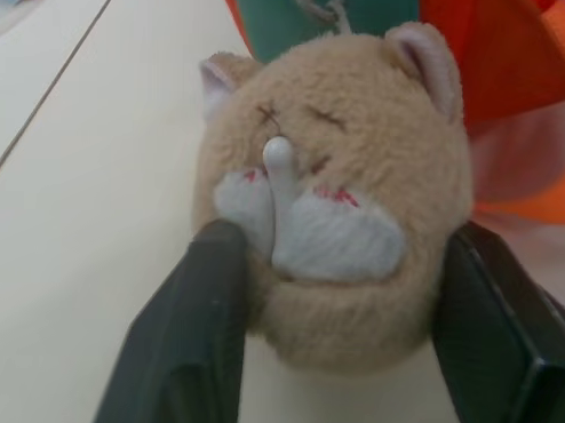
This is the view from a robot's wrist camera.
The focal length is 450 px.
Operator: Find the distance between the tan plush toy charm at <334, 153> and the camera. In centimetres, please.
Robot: 8.1 cm
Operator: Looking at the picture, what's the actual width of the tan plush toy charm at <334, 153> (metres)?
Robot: 0.054 m
